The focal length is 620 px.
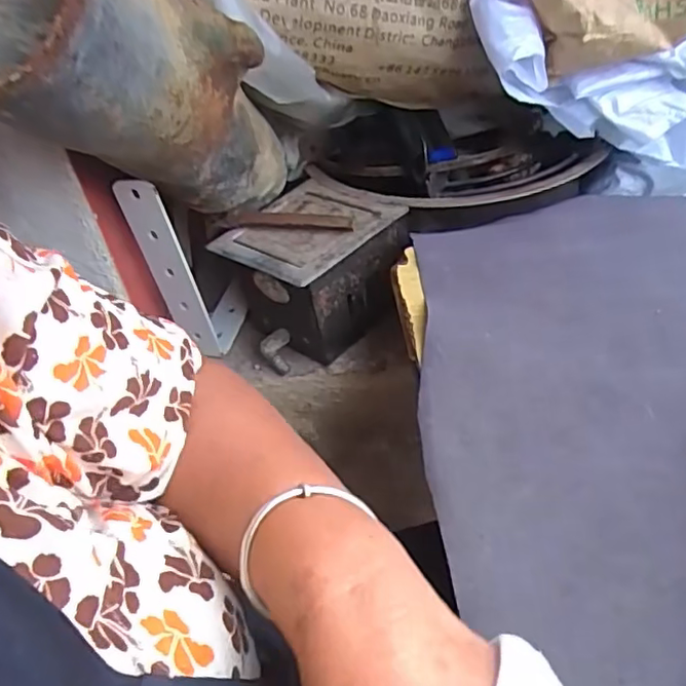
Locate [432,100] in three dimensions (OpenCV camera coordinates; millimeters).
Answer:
(89, -240, 607)

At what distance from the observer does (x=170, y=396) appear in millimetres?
296

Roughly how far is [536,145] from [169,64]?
398 millimetres

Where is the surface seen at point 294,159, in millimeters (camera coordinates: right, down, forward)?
(-52, -197, 661)

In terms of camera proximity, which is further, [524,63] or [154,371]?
[524,63]

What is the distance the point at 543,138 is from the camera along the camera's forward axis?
24.86 inches

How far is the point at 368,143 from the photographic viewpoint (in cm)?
63.1

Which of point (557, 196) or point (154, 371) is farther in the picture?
point (557, 196)

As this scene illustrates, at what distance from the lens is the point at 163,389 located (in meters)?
0.29

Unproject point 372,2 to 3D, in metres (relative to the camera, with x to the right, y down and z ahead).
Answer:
(0.024, -0.277, 0.500)

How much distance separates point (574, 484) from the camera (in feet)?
1.16

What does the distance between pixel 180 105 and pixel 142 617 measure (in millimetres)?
310

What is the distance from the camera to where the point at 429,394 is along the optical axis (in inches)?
16.34

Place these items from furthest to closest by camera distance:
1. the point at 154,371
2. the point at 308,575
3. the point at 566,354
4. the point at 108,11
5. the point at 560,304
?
the point at 560,304, the point at 566,354, the point at 108,11, the point at 154,371, the point at 308,575

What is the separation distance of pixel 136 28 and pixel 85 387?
213 mm

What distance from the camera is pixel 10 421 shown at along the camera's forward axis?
198mm

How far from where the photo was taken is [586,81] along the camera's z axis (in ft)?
1.80

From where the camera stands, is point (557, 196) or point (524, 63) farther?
point (557, 196)

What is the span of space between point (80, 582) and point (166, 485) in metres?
0.10

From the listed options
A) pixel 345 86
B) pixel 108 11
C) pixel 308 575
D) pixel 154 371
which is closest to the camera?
pixel 308 575

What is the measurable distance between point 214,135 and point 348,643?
1.221 feet

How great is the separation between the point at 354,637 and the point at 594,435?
9.46 inches

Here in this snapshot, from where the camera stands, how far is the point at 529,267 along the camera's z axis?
506mm
